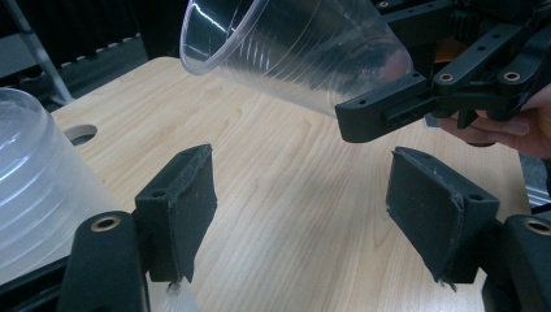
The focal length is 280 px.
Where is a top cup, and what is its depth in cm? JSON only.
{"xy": [315, 51], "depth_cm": 9.8}
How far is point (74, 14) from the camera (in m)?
1.82
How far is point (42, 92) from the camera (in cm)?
155.4
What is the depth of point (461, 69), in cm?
12.0
